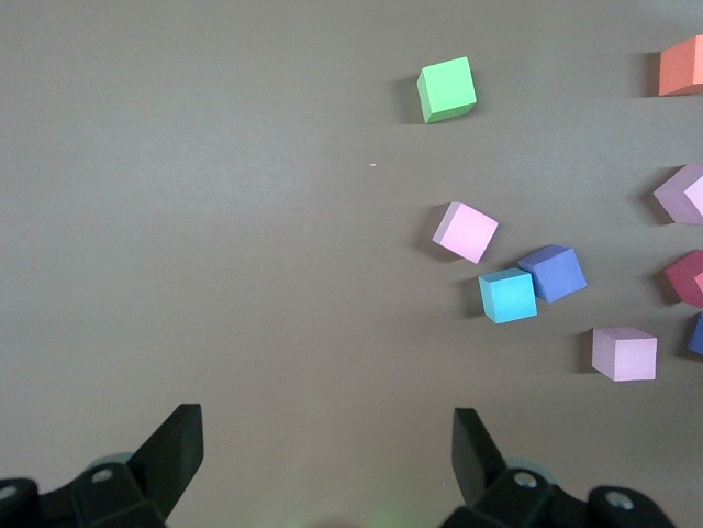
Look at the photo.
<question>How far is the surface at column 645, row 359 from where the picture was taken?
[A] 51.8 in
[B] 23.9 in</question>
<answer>[B]</answer>
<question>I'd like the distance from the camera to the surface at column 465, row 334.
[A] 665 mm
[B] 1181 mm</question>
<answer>[A]</answer>
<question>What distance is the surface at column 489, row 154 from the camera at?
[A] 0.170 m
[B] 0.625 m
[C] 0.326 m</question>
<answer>[B]</answer>
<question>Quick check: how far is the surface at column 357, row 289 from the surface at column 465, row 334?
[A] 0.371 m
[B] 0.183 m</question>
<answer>[B]</answer>
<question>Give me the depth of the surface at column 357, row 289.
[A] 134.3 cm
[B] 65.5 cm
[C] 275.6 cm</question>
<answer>[B]</answer>
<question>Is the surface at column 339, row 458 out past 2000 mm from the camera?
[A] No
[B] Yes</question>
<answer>[A]</answer>
